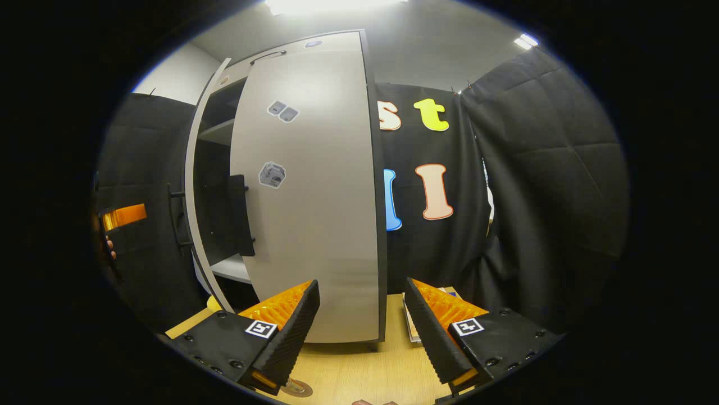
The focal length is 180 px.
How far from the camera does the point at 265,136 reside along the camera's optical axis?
10.55 inches

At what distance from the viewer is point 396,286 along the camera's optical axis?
826mm

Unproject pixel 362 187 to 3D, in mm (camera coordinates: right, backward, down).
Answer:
(2, -278, -35)

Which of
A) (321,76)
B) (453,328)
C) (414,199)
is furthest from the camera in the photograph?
(414,199)

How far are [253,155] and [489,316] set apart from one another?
37.9 cm

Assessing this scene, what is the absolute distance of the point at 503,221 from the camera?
67.1 cm

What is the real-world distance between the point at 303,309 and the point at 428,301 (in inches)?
3.41

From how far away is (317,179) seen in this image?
0.911ft

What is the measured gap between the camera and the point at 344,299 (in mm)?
304

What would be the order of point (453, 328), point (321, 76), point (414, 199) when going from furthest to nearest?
point (414, 199) > point (321, 76) > point (453, 328)

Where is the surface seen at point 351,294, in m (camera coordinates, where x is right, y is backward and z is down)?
(-0.018, -0.302, 0.188)

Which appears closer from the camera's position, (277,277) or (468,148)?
(277,277)

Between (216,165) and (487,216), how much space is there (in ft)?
4.100

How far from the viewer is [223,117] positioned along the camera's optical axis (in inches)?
16.27

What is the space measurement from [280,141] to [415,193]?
699mm

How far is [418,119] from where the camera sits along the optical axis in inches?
34.06

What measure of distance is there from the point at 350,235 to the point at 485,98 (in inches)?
41.53

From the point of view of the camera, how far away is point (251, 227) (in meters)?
0.283

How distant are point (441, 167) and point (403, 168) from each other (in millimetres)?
216

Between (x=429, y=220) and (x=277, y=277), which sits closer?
(x=277, y=277)

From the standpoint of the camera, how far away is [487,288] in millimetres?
690

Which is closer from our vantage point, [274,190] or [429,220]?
[274,190]

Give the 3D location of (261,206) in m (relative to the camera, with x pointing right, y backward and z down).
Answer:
(-0.174, -0.281, -0.001)
